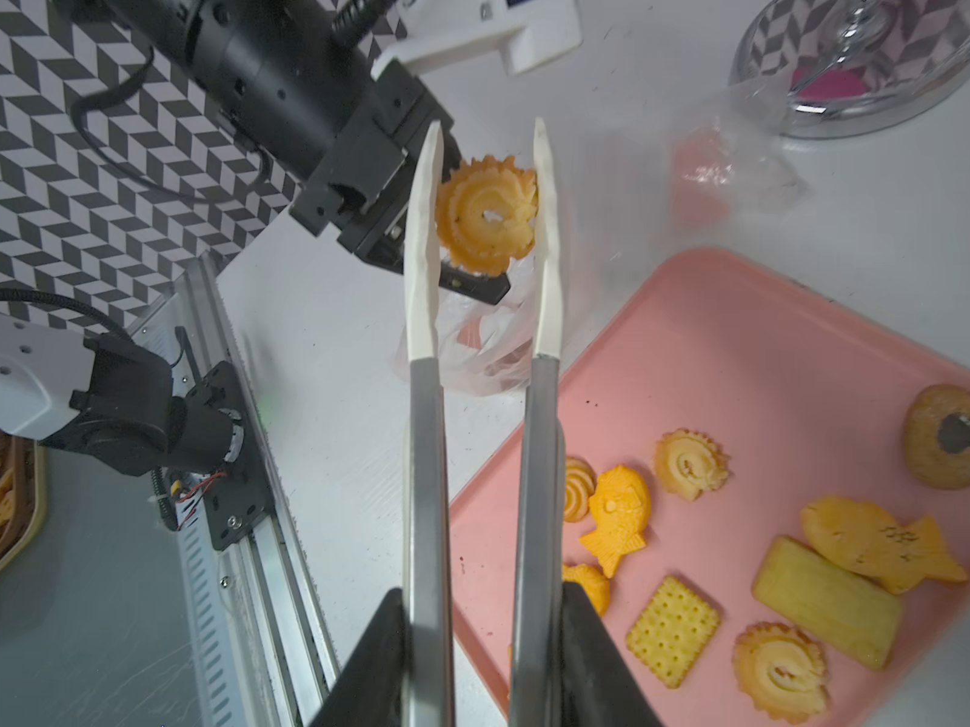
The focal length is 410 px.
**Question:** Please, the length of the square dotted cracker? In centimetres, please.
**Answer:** Around 4.7 cm

